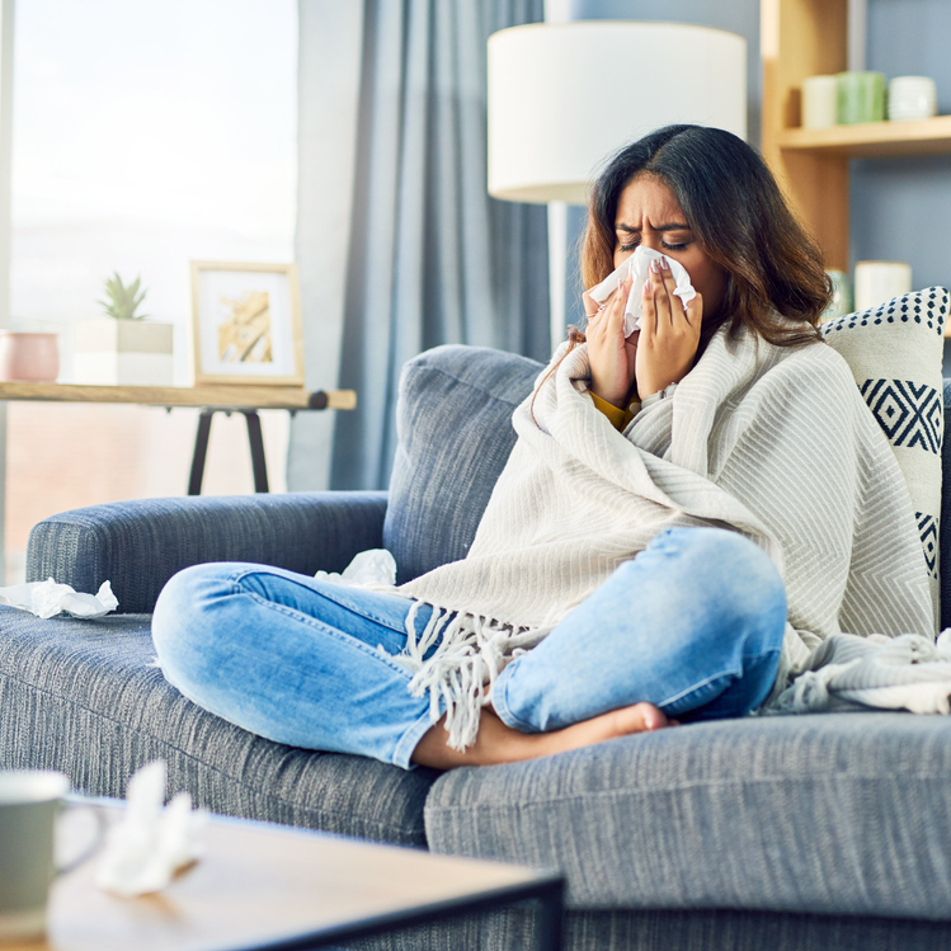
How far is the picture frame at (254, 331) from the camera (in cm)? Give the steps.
Endpoints: (246, 262), (246, 384)
Real span ≈ 23.5 cm
Span in the image = 384 - 262 = 122 px
Focal length ≈ 1510 px
Distance = focal length * real span / span in the image = 1510 * 23.5 / 122 = 290.9 cm
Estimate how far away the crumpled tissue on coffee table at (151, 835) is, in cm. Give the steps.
Endpoints: (163, 760), (111, 891)
Real span ≈ 7.6 cm
Span in the image = sqrt((163 - 111)^2 + (891 - 760)^2) = 141 px
Distance = focal length * real span / span in the image = 1510 * 7.6 / 141 = 81.4 cm
